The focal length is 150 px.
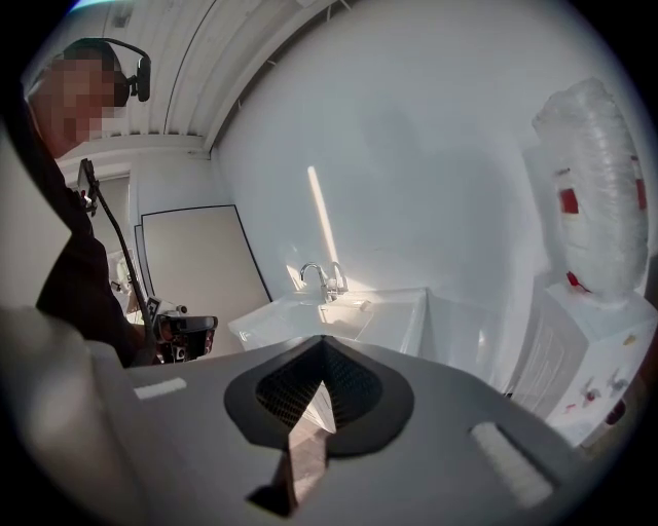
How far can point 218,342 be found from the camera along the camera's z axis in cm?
99.4

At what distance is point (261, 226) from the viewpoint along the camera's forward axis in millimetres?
1242

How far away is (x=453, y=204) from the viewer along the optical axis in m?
0.475

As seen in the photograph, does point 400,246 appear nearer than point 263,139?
Yes

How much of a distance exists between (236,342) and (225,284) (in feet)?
1.649

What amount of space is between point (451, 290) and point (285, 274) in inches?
42.05

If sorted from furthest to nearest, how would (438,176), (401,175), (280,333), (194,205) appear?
(194,205) → (280,333) → (401,175) → (438,176)

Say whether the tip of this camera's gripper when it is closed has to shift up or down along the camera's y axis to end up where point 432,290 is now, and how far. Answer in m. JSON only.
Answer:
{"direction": "down", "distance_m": 0.082}

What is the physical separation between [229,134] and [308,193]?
147.2 centimetres

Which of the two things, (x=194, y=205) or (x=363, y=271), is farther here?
(x=194, y=205)

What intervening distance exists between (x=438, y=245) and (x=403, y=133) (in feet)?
1.611

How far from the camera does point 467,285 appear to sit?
0.501 m

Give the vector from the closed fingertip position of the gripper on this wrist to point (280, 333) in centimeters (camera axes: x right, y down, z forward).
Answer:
(-20.8, 30.1, 58.3)

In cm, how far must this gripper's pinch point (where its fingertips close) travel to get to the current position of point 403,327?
50.8

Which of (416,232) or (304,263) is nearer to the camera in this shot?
(416,232)

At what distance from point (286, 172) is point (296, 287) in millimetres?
818

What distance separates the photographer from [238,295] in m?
1.238

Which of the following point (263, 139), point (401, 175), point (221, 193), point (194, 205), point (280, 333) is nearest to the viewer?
point (401, 175)

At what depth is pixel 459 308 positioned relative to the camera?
53.7 cm

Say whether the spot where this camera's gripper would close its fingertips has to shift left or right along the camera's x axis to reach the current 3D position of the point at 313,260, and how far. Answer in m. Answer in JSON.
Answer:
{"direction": "left", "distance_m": 0.070}

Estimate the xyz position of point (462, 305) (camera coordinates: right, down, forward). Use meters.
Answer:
(0.589, 0.198, 0.527)

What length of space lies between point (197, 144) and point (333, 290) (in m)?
2.438

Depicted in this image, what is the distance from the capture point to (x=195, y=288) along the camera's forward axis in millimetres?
1012

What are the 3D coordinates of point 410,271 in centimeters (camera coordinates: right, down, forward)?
(38.3, 5.4, 64.3)

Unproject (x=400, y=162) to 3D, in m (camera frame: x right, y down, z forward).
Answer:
(0.315, -0.405, 0.551)

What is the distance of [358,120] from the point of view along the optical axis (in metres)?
0.592

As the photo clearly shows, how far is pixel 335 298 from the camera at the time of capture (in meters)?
0.895
